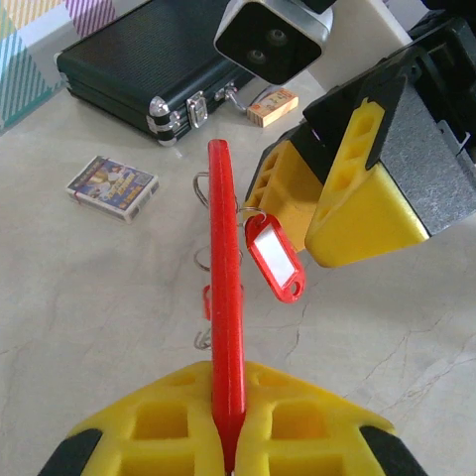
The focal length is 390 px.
- If a lamp at the camera lit two equally pale objects, which would get less light, the small wooden block at (281, 101) or the red key tag at (272, 250)?
- The small wooden block.
- Reading the picture downward from its upper edge, which comes last, the red key tag at (272, 250) or the small wooden block at (281, 101)?
- The red key tag.
- Which way should a virtual pan shift the view, left or right, so that the black case at (150, 68) drifts toward the edge?
- Right.
- Is the pixel column number of the black case at (150, 68) higher than that of the image's centre column?
- No.
- A curtain is lowered over the photo from its top edge. Which of the red key tag at (272, 250) or the small wooden block at (281, 101) gets covered first?
- The small wooden block.
